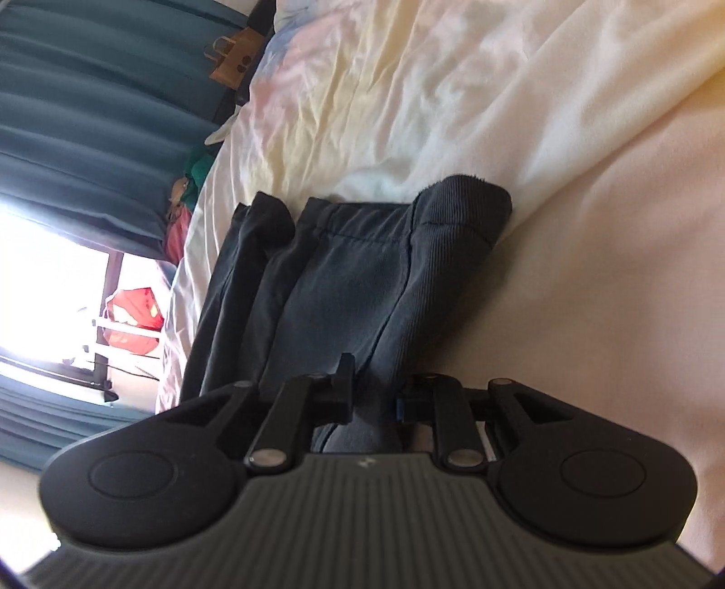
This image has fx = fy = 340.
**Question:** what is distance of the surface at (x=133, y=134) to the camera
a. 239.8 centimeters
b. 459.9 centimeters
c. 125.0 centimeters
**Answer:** c.

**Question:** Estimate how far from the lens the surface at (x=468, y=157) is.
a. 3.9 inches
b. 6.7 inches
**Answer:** b.

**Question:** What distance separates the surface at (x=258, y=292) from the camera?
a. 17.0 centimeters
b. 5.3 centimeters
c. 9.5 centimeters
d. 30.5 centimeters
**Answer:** d.

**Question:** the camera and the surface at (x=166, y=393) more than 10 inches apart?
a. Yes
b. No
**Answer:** a.

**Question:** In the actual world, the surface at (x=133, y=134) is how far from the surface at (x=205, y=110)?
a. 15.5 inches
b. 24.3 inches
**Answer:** a.

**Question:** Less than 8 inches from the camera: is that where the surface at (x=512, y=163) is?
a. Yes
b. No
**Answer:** a.

